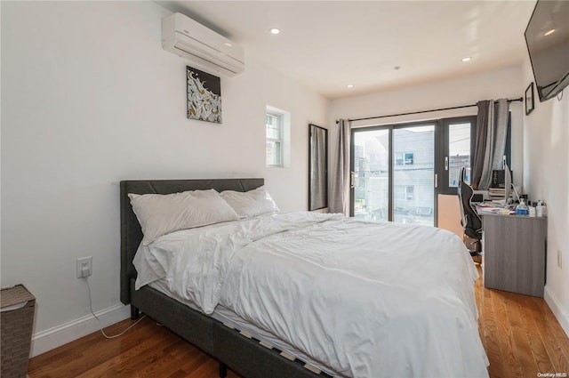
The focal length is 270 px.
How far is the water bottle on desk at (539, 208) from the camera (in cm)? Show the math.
Edge pixels: (540, 200), (538, 216)
Actual span: about 15.5 cm
Span in the image = sqrt((540 - 538)^2 + (216 - 200)^2) = 16 px
Distance = focal length * actual span / span in the image = 270 * 15.5 / 16 = 261.6 cm
